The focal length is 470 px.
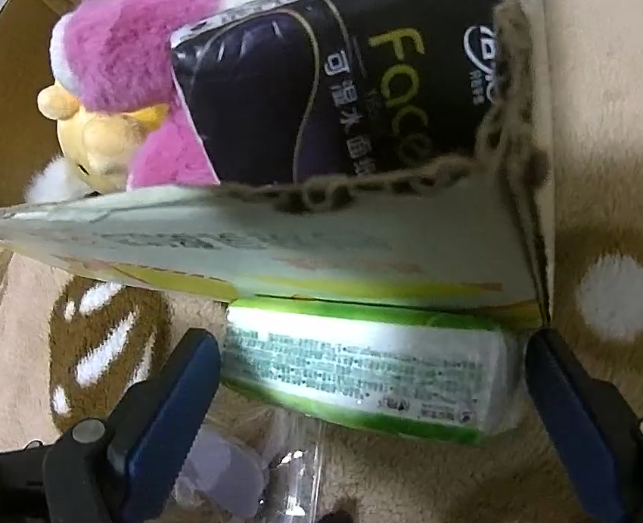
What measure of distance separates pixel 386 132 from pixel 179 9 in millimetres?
49

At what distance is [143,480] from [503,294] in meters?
0.076

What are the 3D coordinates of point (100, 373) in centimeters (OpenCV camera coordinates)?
(-11.8, 6.1, 22.4)

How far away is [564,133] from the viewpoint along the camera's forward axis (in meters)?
0.142

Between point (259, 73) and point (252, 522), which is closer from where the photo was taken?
point (259, 73)

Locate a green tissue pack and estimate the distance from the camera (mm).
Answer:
(376, 375), 98 mm

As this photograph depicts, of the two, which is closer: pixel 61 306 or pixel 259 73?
pixel 259 73

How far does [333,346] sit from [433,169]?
0.072 meters

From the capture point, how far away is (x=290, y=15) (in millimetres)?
68

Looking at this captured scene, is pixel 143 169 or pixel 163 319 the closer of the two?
pixel 143 169

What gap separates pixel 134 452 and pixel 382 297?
0.189 feet

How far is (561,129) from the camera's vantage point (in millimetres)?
143

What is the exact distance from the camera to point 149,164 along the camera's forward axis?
0.100m

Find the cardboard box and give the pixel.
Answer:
(299, 238)

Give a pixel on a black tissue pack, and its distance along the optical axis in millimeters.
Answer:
[353,86], 74 millimeters

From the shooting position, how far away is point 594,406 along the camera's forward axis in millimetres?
75

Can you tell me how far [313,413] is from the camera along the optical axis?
108 millimetres

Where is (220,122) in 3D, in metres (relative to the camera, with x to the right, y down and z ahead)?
(-0.017, -0.023, 0.074)

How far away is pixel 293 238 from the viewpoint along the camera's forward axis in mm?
60

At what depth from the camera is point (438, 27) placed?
0.070 meters

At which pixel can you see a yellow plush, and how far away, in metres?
[97,132], 0.128 metres
